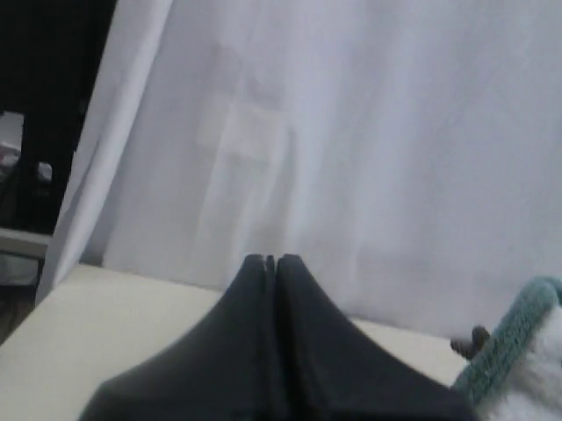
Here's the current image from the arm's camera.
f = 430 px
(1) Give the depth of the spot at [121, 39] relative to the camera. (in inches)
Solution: Roughly 24.4 in from the viewpoint.
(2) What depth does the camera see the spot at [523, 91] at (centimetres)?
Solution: Close to 67.6 cm.
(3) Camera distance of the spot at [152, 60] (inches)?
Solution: Estimated at 24.9 in.
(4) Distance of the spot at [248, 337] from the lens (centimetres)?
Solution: About 7.4 cm from the camera.
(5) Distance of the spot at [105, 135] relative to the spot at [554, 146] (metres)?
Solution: It's about 0.701 m.
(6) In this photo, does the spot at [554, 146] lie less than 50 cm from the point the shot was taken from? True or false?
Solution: false
